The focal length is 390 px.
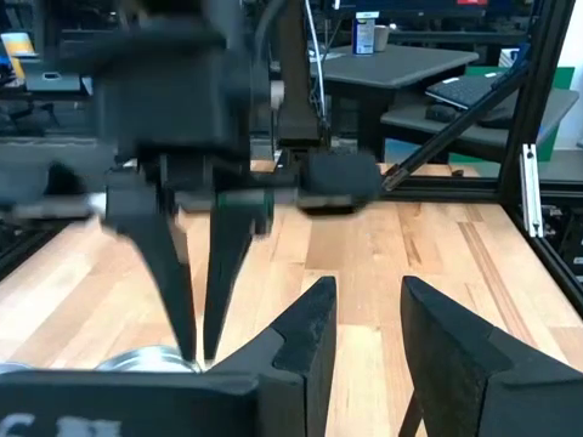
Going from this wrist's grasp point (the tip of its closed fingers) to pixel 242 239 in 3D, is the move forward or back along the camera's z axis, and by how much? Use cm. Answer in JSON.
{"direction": "forward", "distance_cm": 9.0}

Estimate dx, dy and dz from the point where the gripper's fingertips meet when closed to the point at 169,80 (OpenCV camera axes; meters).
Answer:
(-0.066, -0.072, 0.044)

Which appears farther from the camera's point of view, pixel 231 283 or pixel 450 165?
pixel 450 165

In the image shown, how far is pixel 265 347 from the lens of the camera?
0.218 feet

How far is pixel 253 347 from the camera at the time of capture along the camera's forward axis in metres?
0.067

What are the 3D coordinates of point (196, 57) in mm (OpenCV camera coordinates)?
(-35, -59, 149)

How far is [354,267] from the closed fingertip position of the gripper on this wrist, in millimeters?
427

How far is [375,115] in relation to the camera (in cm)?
96.0

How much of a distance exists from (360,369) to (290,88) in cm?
40.5

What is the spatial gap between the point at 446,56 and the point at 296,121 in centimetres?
86.5

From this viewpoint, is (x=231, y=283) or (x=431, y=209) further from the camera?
(x=431, y=209)

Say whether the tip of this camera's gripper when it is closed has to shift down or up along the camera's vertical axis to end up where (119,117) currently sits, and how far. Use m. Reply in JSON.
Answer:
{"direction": "up", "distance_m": 0.059}

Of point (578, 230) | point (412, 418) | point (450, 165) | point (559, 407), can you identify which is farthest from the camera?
point (450, 165)

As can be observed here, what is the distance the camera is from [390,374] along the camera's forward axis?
1.224 ft

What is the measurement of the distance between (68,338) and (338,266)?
0.321 meters

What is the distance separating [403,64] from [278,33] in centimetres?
69.6

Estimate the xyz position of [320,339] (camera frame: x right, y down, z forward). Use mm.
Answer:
(5, 21, 69)

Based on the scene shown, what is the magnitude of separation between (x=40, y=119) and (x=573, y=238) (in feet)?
14.034

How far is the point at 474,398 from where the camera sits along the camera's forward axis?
0.195 ft

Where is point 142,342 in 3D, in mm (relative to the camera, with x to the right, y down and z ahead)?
(-156, 131, 429)

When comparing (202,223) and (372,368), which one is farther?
(202,223)

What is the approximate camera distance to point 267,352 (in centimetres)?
6.4

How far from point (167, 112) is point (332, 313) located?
10.7 centimetres

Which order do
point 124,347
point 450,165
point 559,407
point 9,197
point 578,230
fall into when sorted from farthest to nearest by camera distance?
point 450,165 > point 578,230 > point 124,347 > point 9,197 > point 559,407

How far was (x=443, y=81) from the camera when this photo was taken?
42.08 inches

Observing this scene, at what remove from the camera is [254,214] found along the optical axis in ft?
0.640

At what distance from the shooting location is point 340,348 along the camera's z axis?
0.405 m
